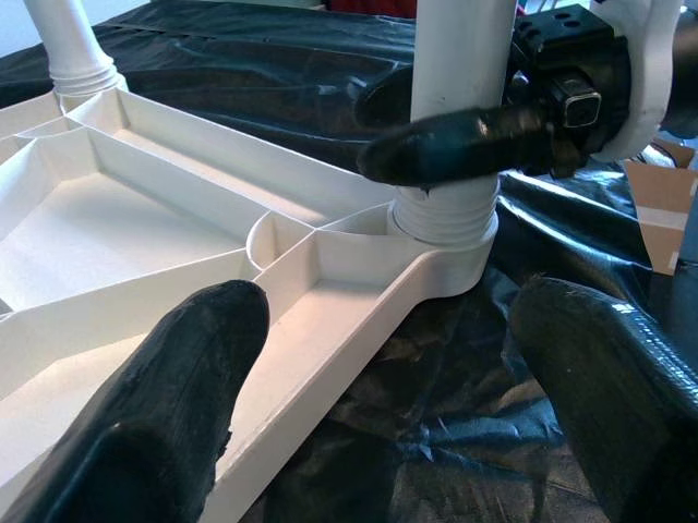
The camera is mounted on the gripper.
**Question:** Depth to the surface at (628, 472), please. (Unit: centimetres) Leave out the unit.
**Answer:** 6.5

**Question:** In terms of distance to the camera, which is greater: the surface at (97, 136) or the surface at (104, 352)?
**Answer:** surface at (97, 136)

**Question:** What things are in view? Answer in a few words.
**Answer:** Upturned ribbed tabletop with legs, plastic sheeting, robot grippers, box

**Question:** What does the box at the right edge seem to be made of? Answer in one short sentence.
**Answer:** It seems to be made of cardboard.

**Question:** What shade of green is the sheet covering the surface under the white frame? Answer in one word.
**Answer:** Black

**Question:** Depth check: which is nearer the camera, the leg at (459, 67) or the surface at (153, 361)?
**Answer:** surface at (153, 361)

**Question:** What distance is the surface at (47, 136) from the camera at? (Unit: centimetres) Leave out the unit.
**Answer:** 30.1

